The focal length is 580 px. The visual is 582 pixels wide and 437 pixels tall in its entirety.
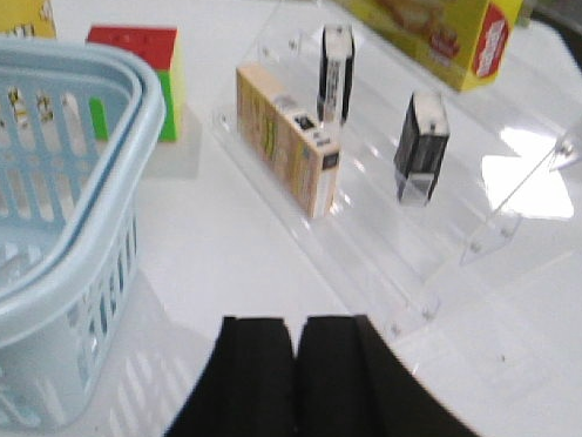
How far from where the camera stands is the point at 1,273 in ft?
1.525

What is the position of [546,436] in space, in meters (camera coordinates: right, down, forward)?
(0.179, 0.152, 0.415)

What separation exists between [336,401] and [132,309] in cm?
39.8

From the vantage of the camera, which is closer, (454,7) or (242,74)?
(454,7)

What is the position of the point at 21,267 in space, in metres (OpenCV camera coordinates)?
(-0.218, 0.039, 0.470)

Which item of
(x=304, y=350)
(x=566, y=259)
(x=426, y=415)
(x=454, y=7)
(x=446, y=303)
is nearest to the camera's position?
(x=426, y=415)

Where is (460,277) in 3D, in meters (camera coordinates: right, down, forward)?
(0.147, 0.051, 0.507)

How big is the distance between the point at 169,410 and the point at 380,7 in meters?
0.358

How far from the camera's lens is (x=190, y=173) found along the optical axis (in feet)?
1.883

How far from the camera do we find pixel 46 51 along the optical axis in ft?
1.238

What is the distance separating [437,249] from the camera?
20.70 inches

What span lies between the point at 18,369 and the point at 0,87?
0.653ft

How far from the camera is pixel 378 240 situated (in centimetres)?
53.0

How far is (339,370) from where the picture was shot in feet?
0.320

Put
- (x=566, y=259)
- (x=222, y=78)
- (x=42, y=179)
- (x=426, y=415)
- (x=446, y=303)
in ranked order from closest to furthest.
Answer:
1. (x=426, y=415)
2. (x=42, y=179)
3. (x=446, y=303)
4. (x=566, y=259)
5. (x=222, y=78)

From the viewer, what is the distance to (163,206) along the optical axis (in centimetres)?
54.1

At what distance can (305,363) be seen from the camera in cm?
10.0

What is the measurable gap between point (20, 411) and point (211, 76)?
0.452 meters

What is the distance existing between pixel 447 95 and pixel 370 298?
6.91 inches

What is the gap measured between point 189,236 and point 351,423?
443 millimetres

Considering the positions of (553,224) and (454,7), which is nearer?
(454,7)

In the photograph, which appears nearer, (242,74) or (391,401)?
(391,401)

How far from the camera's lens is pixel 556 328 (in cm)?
47.8
